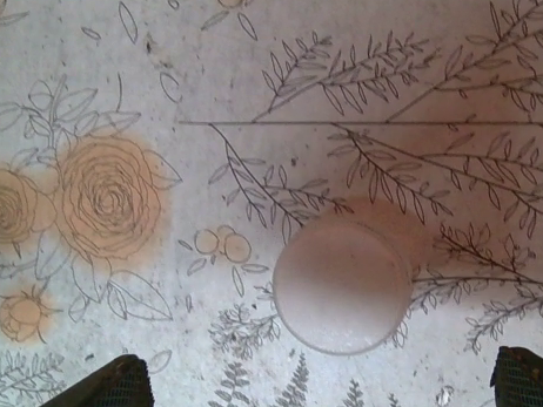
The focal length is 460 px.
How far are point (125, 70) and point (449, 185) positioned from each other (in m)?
0.11

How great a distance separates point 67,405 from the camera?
72mm

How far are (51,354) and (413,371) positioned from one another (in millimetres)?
127

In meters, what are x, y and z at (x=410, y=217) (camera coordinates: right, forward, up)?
(0.041, 0.130, -0.004)

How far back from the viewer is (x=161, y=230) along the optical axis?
0.15 metres

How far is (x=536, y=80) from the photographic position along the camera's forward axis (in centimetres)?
11.8

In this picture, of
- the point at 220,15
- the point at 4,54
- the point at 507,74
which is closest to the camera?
the point at 507,74

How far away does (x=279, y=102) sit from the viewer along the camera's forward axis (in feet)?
0.45

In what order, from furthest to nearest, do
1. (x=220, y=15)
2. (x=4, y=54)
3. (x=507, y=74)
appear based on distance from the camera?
(x=4, y=54), (x=220, y=15), (x=507, y=74)

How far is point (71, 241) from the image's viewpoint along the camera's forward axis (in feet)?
0.53

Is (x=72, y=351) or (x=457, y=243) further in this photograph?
(x=72, y=351)

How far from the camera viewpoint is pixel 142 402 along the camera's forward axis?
0.309 feet

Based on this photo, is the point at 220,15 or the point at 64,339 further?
the point at 64,339

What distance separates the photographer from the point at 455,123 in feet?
0.41

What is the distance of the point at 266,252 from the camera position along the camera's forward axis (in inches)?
5.65

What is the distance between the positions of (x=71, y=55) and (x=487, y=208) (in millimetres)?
139

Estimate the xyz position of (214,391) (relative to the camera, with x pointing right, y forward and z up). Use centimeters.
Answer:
(-1.9, 15.2, -6.3)

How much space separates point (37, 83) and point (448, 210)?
139mm

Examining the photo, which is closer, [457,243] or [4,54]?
[457,243]

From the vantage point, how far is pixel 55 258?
16.5 cm

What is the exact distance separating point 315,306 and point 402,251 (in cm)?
3.1

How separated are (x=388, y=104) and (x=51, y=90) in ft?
0.36

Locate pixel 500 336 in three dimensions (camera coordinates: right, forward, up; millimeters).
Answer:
(66, 126, -39)
